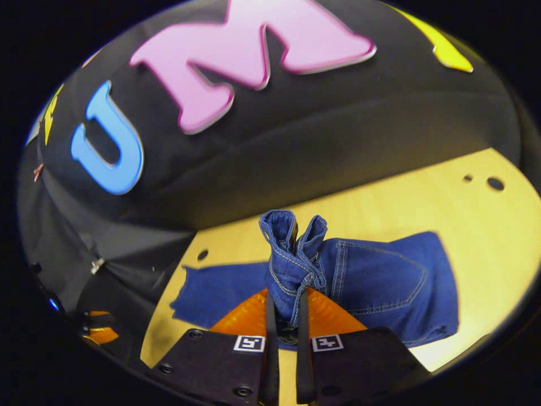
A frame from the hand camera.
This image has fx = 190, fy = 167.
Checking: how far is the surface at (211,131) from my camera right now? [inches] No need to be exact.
12 in.
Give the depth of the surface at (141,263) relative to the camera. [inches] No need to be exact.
22 in.
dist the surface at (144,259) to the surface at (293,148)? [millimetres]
708 mm.
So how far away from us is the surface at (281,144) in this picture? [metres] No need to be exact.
0.34 m.
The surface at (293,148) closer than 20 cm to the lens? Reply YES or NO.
NO.
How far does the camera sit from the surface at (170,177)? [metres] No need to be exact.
0.41 m.
